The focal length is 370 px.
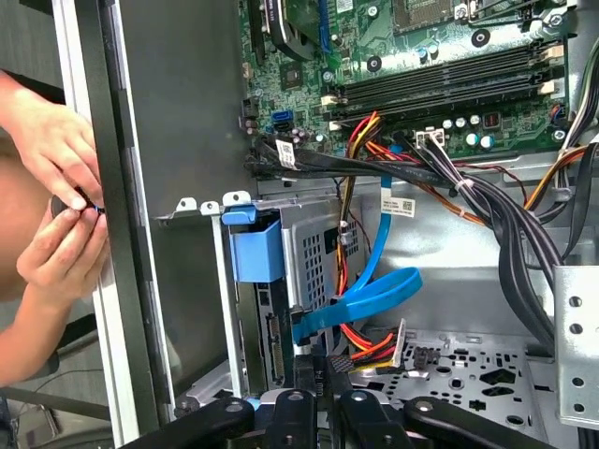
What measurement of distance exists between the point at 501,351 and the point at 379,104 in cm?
21.3

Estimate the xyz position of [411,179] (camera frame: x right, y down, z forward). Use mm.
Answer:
(72, -31, 235)

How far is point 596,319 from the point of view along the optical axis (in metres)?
0.129

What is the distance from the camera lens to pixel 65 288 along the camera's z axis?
17.76 inches

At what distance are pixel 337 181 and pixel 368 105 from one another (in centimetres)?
7.3

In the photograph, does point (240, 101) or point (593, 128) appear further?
point (240, 101)

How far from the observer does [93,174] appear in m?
0.422

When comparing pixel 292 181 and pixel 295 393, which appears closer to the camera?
pixel 295 393

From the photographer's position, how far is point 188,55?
0.877 ft

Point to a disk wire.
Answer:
[365, 348]

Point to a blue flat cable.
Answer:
(372, 296)

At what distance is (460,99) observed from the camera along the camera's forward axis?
0.812 ft

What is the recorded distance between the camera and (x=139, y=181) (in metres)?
0.209

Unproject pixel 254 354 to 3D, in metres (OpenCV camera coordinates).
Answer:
(-0.024, 0.070, 0.208)

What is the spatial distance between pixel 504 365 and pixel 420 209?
0.131 metres

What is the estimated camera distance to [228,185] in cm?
31.0

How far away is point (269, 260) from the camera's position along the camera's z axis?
0.192 metres

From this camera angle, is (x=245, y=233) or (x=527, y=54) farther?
(x=527, y=54)

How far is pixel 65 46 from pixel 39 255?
0.275 metres
